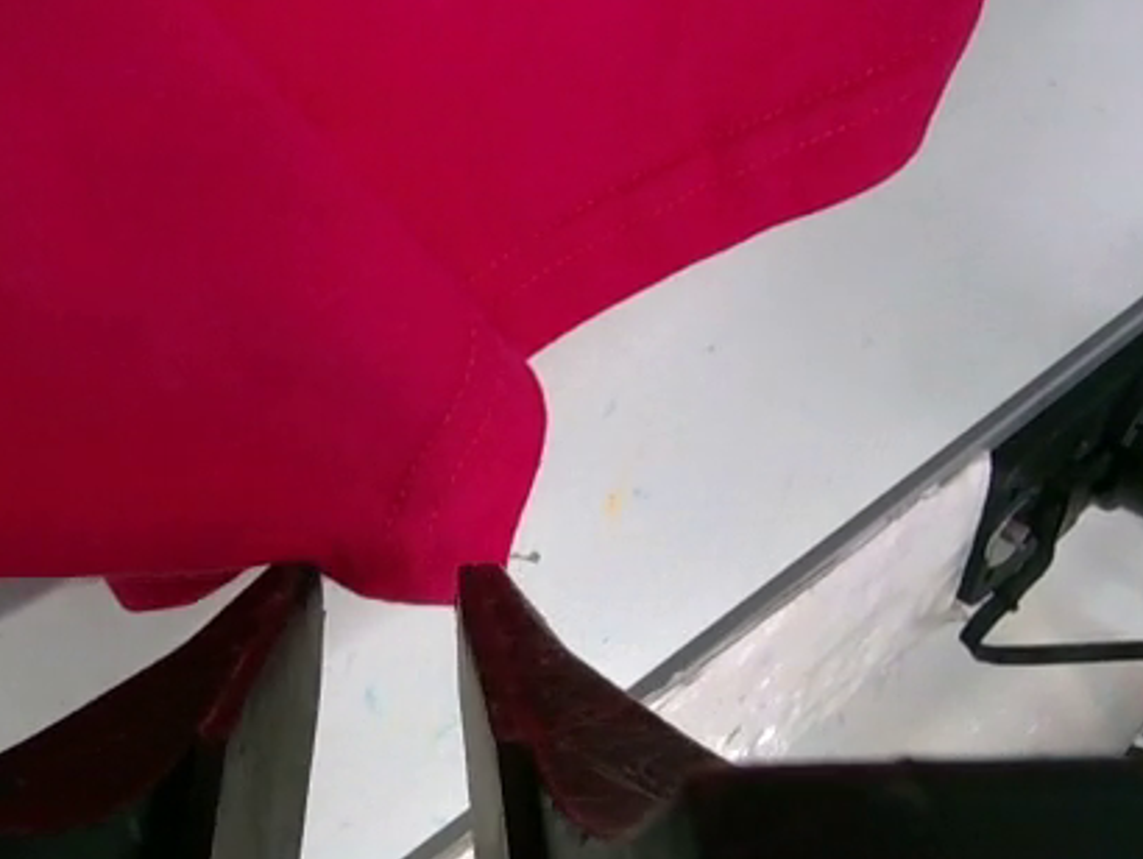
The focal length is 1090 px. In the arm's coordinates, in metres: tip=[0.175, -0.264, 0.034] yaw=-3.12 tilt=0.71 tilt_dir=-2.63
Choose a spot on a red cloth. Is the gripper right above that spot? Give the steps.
Red cloth: pixel (65, 171)
Spot straight below the gripper: (315, 516)
Error right in the image ≈ -0.025 m
Error up in the image ≈ 0.057 m
Image right, in the arm's axes = (cos(yaw), sin(yaw)) = (cos(-3.12), sin(-3.12)) = (-1.000, -0.022)
Image up, in the arm's axes = (-sin(yaw), cos(yaw)) = (0.022, -1.000)
Move = error right × image right + error up × image up = -0.025 × (-1.000, -0.022) + 0.057 × (0.022, -1.000) = (0.026, -0.056) m
New position = tip + move = (0.175, -0.264) + (0.026, -0.056) = (0.201, -0.320) m
Distance to move = √(0.026² + (-0.056)²) = 0.062 m
Lined up (within 0.02 m)? 0.062 ≥ 0.02, so no
